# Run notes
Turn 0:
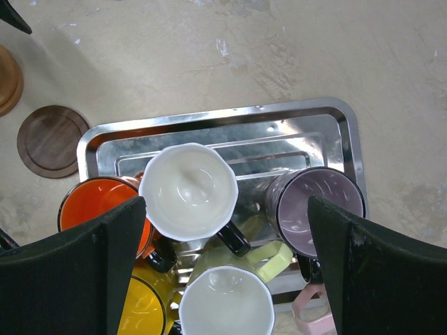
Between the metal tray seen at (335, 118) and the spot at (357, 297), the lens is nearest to the spot at (357, 297).
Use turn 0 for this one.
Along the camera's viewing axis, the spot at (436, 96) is 36 centimetres out.
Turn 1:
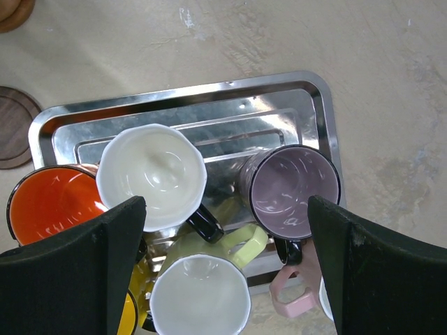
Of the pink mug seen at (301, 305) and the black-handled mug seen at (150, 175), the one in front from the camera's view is the pink mug.
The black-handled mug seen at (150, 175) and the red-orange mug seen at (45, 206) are 11 centimetres apart.
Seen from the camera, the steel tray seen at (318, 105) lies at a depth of 34 centimetres.
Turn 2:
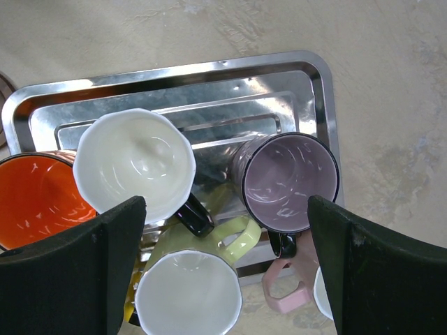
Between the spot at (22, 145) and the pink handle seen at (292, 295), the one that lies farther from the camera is the spot at (22, 145).
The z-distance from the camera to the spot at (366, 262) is 9 centimetres.
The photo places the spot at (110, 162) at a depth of 22 centimetres.
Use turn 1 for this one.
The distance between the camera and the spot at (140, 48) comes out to 31 centimetres.
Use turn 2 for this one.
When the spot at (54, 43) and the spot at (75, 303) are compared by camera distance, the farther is the spot at (54, 43).
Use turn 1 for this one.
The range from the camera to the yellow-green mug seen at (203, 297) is 28 centimetres.
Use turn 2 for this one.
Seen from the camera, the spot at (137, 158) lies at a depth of 29 centimetres.
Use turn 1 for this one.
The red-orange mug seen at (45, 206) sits 26 centimetres from the camera.
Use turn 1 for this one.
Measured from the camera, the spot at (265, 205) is 34 centimetres away.
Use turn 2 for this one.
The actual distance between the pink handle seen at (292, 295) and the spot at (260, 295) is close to 12 centimetres.
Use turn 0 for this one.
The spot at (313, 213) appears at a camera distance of 14 centimetres.
